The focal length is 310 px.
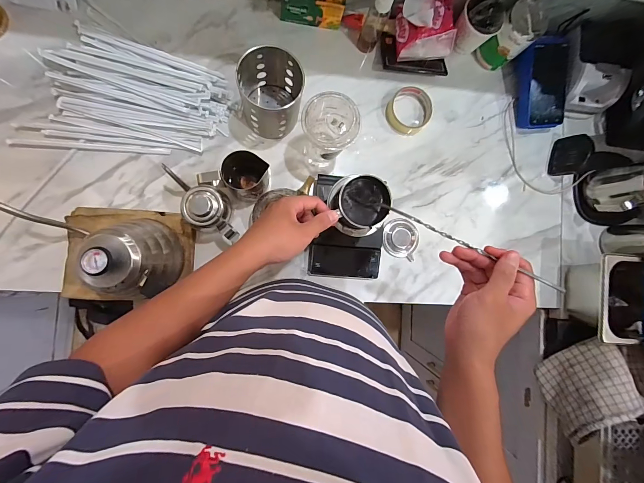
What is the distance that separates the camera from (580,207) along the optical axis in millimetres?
660

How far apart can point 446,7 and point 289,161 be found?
381 mm

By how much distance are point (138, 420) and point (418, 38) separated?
657mm

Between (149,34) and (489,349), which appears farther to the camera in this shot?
(149,34)

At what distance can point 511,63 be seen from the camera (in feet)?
2.110

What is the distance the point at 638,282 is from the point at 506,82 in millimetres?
447

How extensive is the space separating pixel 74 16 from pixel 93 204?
328 millimetres

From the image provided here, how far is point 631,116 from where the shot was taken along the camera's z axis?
1.911 ft

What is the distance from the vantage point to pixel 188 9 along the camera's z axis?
0.568 metres

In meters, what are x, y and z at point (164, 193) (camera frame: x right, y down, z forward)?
(-0.283, -0.087, 0.557)

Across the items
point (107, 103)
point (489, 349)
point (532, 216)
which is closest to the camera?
point (489, 349)

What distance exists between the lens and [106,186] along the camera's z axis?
0.540 m

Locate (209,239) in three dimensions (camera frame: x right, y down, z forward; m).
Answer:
(-0.204, -0.004, 0.565)

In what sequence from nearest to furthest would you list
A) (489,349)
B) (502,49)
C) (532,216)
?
1. (489,349)
2. (502,49)
3. (532,216)

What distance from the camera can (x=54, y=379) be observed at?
0.279 metres

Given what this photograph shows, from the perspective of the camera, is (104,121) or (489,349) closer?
(489,349)

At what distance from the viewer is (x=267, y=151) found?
58.6 centimetres

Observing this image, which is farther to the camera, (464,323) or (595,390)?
(595,390)

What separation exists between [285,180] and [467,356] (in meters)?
0.415

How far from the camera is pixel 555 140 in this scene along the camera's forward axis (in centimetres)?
65.9

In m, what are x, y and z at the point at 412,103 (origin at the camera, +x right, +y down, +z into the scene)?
(0.180, -0.276, 0.625)

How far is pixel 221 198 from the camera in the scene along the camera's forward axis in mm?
492

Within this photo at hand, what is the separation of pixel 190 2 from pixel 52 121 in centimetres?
32.3
